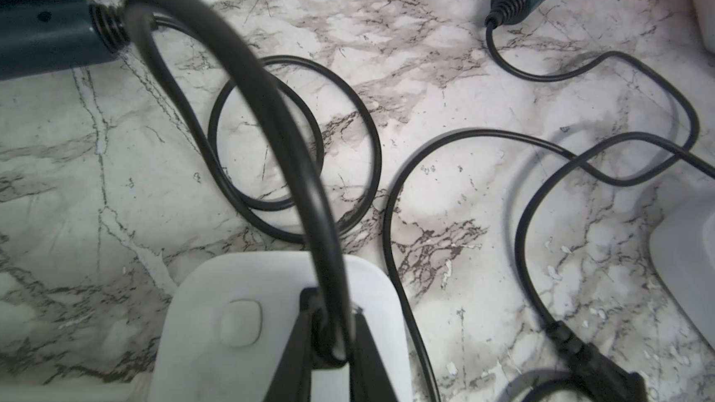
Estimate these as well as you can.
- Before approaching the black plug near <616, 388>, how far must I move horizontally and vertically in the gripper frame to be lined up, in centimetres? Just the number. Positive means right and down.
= 13.7, 5.7
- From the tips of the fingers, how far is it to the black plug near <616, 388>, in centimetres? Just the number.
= 14.8
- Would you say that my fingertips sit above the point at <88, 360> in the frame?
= yes
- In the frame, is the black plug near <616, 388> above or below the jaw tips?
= below
